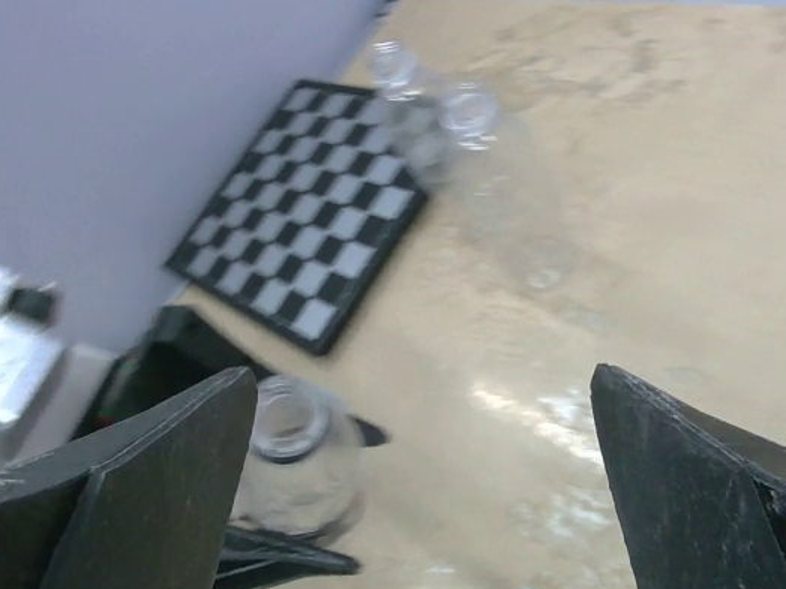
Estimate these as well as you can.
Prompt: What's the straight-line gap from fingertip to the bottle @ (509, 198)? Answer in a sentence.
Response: I estimate 27.8 centimetres.

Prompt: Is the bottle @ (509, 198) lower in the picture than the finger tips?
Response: No.

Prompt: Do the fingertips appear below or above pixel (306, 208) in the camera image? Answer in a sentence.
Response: The fingertips appear below pixel (306, 208) in the camera image.

